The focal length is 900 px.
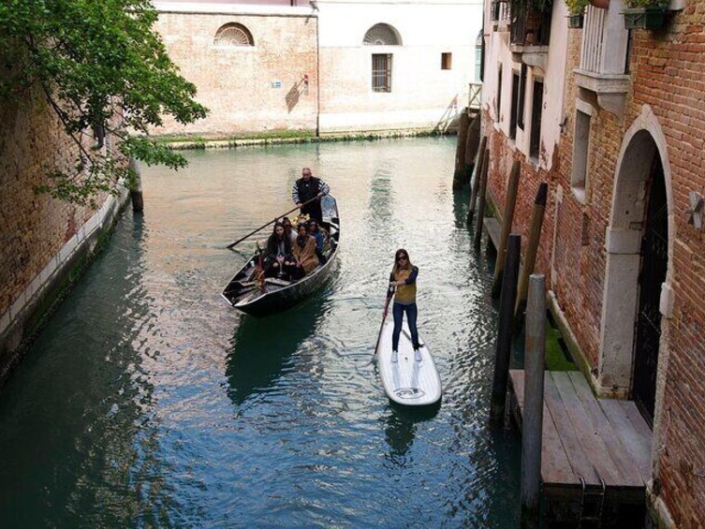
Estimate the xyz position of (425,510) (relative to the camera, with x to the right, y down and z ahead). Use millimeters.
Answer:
(569, 1920, 7044)

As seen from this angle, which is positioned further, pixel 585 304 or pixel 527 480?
pixel 585 304

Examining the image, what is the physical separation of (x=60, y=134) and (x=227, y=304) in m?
3.30

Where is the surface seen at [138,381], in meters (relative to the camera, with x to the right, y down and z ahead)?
(-2.25, 1.23, 9.52)

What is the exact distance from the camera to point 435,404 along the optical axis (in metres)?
8.81

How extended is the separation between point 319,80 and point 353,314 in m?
18.5

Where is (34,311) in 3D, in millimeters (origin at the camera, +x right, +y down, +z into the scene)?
(-3684, 542, 10513)

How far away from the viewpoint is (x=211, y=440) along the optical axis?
322 inches

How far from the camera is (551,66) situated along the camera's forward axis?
10629 mm

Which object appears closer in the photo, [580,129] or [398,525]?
[398,525]

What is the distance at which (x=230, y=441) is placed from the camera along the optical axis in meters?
8.16

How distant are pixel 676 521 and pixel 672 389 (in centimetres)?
80

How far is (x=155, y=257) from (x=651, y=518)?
10.1 m

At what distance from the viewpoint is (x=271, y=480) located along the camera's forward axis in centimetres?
749

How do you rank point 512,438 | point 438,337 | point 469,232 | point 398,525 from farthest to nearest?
point 469,232, point 438,337, point 512,438, point 398,525

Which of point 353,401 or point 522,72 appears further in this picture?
point 522,72

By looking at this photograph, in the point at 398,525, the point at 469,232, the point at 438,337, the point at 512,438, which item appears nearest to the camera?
the point at 398,525

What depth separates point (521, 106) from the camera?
13346 millimetres

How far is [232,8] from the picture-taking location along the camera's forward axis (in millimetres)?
27138

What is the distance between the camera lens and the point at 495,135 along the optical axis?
16.0 m

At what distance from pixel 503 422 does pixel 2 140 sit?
5901 mm

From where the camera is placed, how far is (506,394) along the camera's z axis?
27.0ft

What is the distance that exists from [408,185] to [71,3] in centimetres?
1318
